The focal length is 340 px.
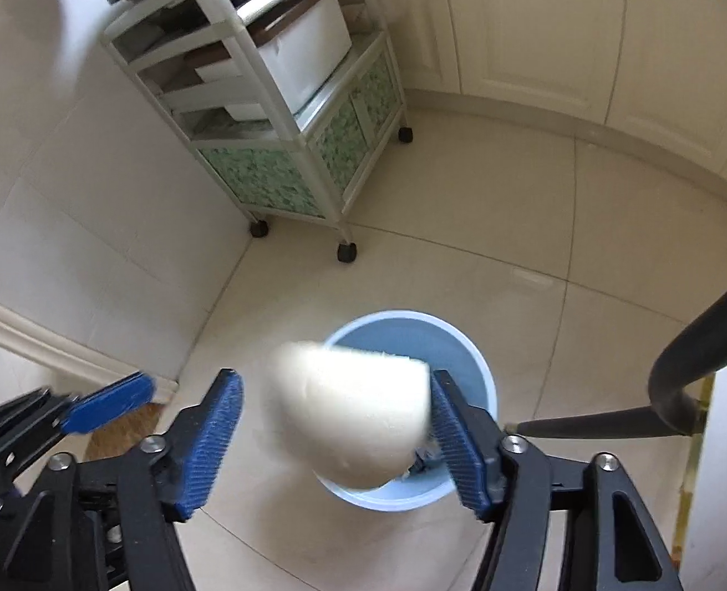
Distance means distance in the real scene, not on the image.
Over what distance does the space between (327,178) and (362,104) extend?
187 mm

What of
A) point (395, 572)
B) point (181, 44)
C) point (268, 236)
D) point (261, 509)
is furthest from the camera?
point (268, 236)

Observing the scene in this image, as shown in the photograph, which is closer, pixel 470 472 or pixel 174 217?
pixel 470 472

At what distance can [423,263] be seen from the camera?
2.239 feet

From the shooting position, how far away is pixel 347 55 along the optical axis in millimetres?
561

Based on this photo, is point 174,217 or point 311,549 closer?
point 311,549

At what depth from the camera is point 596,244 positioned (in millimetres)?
594

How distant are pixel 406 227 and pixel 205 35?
0.538 meters

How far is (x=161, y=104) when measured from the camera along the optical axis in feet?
1.614

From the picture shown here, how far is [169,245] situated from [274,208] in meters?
0.248

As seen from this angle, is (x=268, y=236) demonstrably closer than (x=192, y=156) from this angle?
No

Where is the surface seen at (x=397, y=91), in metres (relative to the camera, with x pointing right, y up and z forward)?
(0.092, 0.491, 0.726)

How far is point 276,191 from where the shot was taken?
2.149ft

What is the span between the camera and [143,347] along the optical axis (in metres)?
0.653

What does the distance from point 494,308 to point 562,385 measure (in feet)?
0.634

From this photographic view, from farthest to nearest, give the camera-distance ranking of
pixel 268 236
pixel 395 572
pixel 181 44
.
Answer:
pixel 268 236
pixel 395 572
pixel 181 44

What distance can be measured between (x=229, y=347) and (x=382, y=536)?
1.673 ft

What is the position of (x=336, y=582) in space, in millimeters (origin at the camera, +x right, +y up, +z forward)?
(-32, -521, 460)

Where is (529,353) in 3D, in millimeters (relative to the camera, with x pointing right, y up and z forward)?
(299, -103, 558)

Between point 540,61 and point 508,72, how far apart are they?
0.093 meters

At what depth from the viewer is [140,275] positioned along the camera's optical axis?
1.975 ft

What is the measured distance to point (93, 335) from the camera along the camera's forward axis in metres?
0.532

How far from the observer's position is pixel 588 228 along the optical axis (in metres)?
0.612
